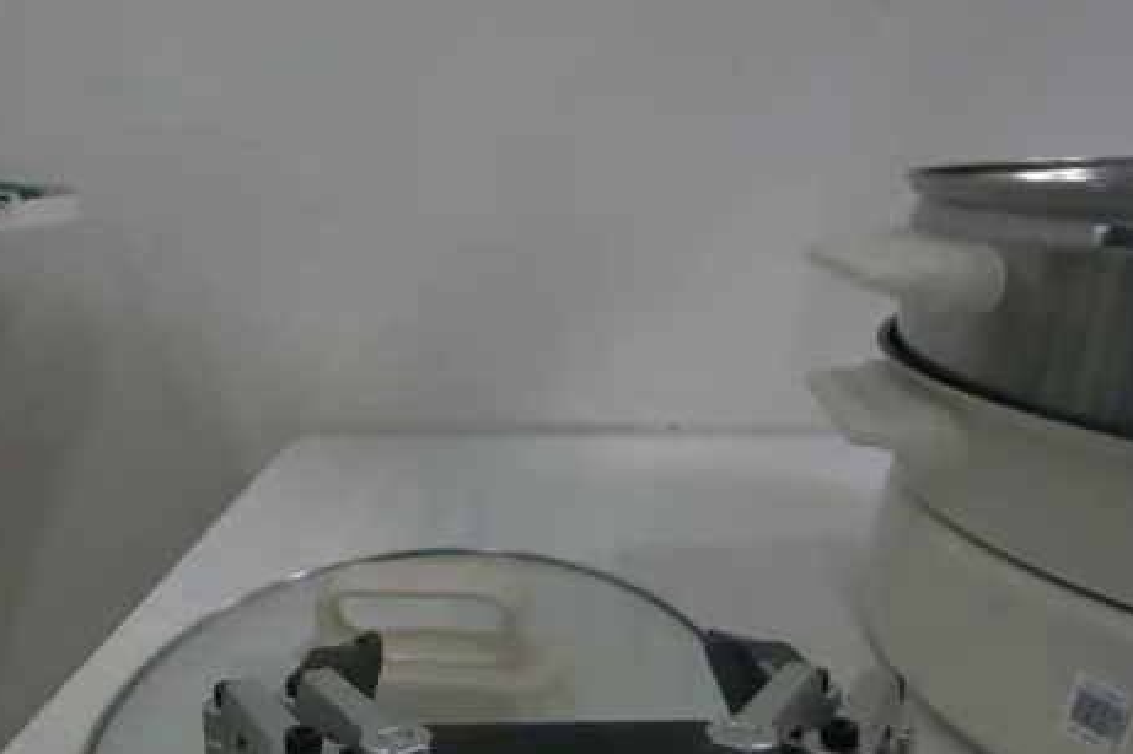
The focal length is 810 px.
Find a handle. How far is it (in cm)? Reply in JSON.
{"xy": [942, 271], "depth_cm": 27.6}
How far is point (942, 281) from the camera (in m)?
0.276
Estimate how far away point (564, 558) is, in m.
0.490
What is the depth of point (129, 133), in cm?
64.4
